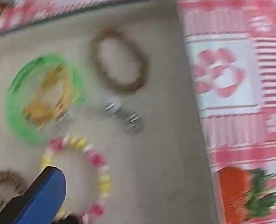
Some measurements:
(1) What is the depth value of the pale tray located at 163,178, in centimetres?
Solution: 19.6 centimetres
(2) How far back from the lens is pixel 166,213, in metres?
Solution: 0.190 metres
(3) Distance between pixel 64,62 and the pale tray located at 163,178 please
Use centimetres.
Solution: 12.6 centimetres
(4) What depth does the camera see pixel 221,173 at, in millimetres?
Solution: 193 millimetres
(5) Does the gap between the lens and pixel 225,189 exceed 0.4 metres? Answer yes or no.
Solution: no
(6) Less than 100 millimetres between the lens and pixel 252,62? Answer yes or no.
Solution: no
